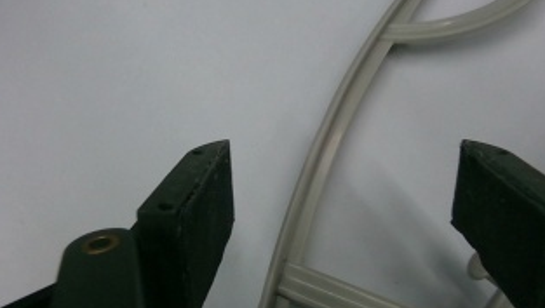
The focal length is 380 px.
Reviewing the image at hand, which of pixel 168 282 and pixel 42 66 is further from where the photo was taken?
pixel 42 66

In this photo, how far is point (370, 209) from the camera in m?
0.128

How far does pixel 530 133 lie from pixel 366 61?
6.7 cm

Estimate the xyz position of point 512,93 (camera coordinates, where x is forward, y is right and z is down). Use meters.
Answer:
(0.138, 0.094, -0.024)

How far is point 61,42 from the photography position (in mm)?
179

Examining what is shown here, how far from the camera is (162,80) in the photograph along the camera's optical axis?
16.2 centimetres

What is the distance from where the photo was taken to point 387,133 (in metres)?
0.138

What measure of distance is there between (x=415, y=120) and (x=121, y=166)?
11.2cm

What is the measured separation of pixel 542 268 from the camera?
2.43 inches

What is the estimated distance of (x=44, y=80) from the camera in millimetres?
170

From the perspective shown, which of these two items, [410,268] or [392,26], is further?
[392,26]

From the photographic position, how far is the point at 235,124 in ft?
0.488

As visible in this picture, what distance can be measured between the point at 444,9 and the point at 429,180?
81mm

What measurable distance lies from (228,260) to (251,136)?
0.150 ft

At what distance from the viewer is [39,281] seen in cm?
13.3

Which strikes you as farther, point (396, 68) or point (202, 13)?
point (202, 13)

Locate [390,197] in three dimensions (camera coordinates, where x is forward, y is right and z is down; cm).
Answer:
(12.8, 4.1, 1.5)
